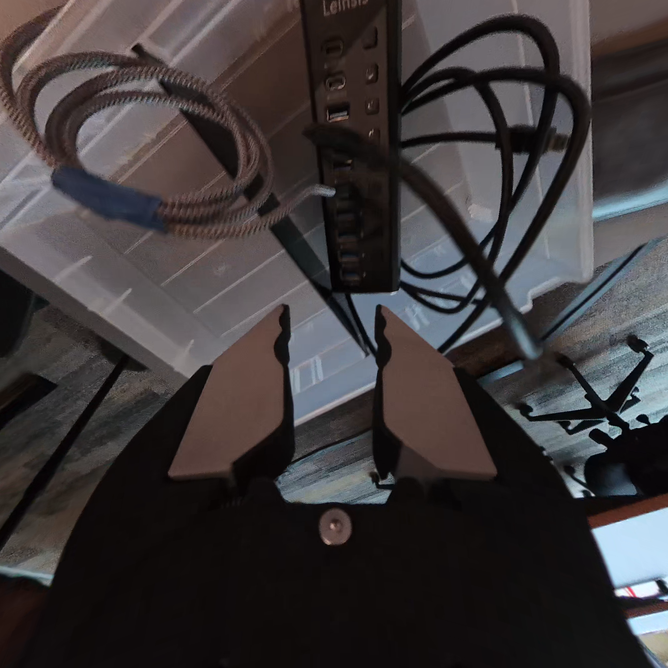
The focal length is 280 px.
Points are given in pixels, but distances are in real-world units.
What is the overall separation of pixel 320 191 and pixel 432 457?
0.416 feet

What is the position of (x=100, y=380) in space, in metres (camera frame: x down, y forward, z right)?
(0.205, 1.245, -1.039)

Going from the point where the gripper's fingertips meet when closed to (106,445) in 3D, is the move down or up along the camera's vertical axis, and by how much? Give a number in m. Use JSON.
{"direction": "down", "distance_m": 0.614}

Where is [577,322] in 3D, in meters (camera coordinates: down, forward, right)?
(-0.055, 1.331, 1.154)

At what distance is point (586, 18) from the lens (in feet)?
0.333

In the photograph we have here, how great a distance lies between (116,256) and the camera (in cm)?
22.3

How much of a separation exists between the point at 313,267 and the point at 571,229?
15.0 centimetres

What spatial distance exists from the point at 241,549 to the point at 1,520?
9.554 feet

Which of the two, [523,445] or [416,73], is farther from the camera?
[416,73]

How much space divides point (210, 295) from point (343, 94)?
0.183 m

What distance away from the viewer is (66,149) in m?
0.090

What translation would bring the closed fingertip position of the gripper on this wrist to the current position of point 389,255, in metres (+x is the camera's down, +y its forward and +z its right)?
(-0.040, 0.038, 0.038)

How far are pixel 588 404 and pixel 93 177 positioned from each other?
237.1cm

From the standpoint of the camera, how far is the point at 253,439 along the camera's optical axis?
0.225ft

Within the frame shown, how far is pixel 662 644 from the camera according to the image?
3.440 m

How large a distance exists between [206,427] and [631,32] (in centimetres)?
33.3

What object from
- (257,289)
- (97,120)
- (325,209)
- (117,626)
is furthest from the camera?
(257,289)

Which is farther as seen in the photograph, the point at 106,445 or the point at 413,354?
the point at 106,445

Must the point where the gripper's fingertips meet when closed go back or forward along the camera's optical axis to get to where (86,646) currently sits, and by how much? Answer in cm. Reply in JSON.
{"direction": "back", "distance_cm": 11.5}

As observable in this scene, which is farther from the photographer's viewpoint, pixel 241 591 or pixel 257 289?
pixel 257 289

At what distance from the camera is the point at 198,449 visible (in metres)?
0.067

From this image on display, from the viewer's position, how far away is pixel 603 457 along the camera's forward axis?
1216mm

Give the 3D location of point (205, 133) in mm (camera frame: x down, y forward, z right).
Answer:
(-91, 127, -58)

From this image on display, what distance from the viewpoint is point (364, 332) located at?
0.215 m

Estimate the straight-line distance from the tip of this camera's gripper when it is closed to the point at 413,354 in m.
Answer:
0.065

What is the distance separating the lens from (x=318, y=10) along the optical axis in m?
0.142

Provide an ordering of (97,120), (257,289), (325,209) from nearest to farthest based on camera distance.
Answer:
(97,120), (325,209), (257,289)
